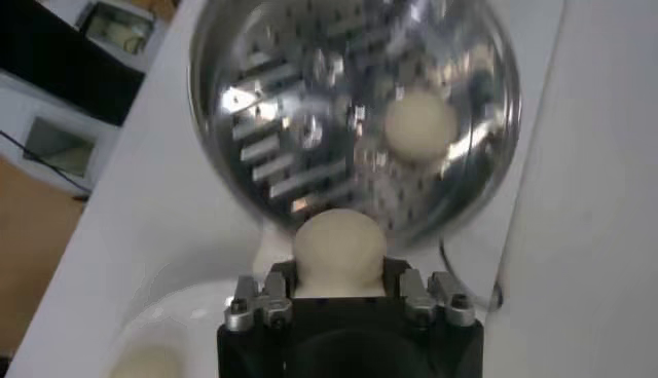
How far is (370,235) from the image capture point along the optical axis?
0.228 m

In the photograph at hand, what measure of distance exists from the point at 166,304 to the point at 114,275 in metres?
0.086

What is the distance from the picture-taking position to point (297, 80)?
1.173 ft

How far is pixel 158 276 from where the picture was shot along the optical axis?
45.3 cm

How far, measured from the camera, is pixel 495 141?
0.327 m

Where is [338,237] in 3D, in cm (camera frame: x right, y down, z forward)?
(0.5, 2.8, 22.4)

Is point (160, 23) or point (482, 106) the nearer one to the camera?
point (482, 106)

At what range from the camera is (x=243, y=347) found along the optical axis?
135mm

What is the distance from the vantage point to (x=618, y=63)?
602 millimetres

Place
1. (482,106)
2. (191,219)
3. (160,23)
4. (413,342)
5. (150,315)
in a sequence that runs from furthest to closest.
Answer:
1. (160,23)
2. (191,219)
3. (150,315)
4. (482,106)
5. (413,342)

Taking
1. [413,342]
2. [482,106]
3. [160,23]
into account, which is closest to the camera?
[413,342]

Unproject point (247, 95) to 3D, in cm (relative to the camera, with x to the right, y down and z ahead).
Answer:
(-8.7, -10.3, 34.8)

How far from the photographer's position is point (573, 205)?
0.557 m

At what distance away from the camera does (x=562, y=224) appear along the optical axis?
1.807 feet

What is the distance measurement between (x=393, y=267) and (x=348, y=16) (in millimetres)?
290

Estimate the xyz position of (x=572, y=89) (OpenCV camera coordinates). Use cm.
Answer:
(42.0, -18.3, 58.4)

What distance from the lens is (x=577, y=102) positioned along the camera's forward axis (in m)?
0.583

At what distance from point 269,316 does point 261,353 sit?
0.019 metres

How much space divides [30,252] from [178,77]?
1.015 meters

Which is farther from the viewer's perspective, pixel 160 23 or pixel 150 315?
pixel 160 23

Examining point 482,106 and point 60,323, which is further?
point 60,323

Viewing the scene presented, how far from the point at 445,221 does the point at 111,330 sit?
438mm

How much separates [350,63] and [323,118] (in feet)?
0.230
